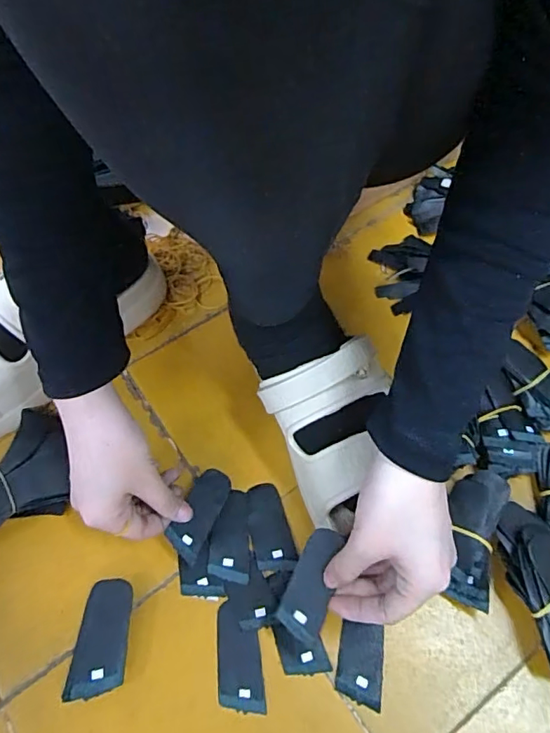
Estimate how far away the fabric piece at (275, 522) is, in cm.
42.8
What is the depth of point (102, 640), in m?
0.37
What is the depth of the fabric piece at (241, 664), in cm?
38.0
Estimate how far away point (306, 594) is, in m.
0.35
